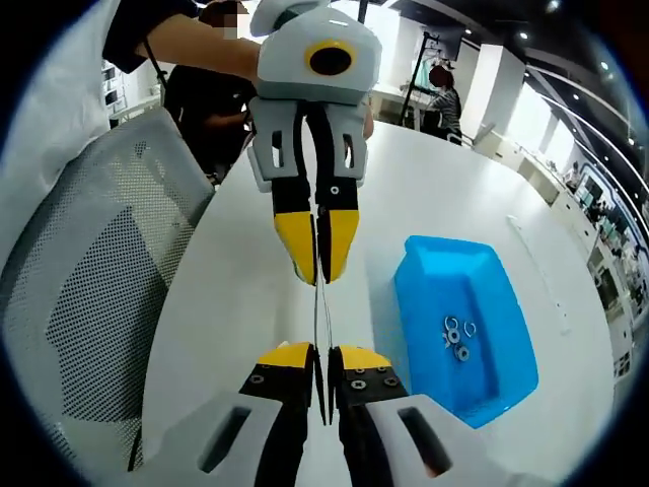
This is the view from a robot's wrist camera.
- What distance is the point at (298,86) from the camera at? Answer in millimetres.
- About 103 mm.
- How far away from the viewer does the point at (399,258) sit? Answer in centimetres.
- About 23.2 cm.
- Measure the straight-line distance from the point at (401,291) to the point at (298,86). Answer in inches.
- About 7.3 in.
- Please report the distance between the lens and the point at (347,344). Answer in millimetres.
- About 163 mm.
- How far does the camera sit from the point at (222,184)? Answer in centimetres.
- About 28.6 cm.
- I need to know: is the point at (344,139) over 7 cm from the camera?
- Yes.
